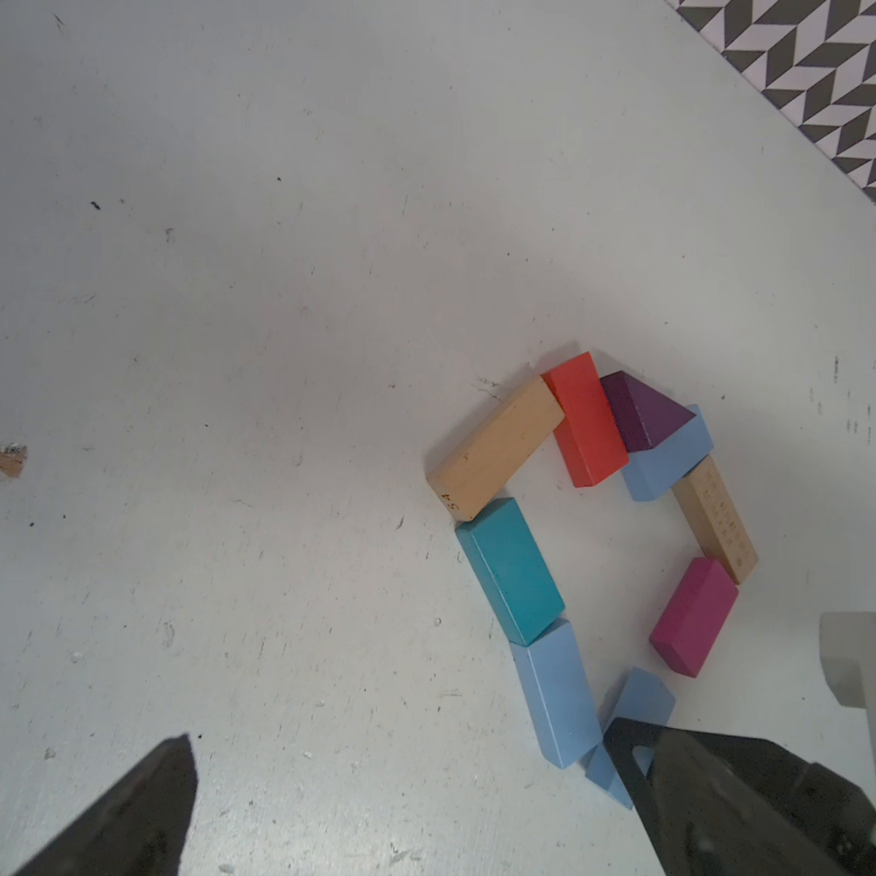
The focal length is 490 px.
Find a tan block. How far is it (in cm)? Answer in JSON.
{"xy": [477, 469], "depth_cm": 22.9}
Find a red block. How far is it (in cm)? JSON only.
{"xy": [588, 436], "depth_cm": 25.5}
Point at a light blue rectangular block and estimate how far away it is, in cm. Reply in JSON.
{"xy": [647, 701], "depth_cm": 26.2}
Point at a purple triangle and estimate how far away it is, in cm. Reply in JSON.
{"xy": [647, 412], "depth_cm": 25.5}
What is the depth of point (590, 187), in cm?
30.1
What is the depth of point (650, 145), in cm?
32.9
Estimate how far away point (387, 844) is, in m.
0.21
